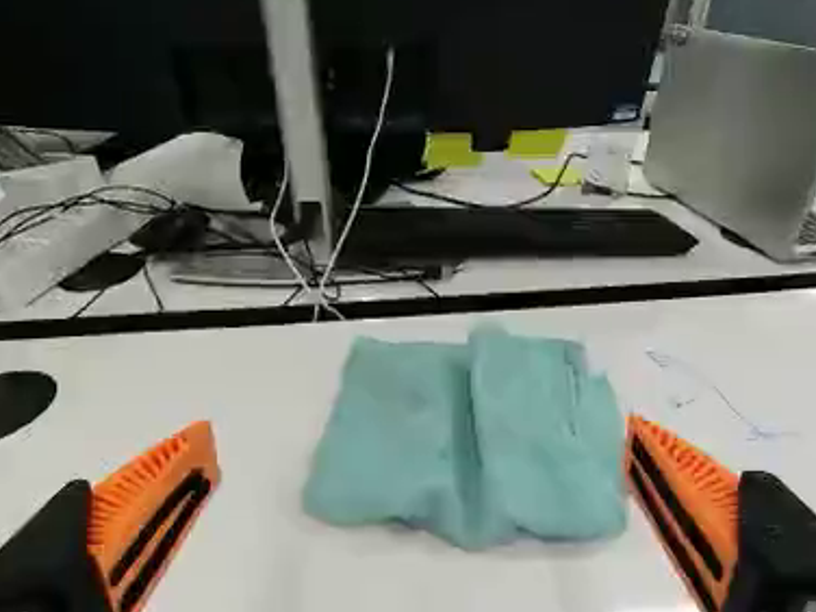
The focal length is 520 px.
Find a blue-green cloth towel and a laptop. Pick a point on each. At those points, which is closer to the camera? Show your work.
Blue-green cloth towel: pixel (478, 441), depth ≈ 36.3 cm
Laptop: pixel (749, 120), depth ≈ 63.0 cm
Depths: 36.3 < 63.0
Closer to the camera: blue-green cloth towel
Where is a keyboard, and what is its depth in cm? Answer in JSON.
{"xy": [387, 233], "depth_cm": 62.1}
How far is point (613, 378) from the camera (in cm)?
46.6
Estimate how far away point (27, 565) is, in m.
0.11
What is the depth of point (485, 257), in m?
0.64
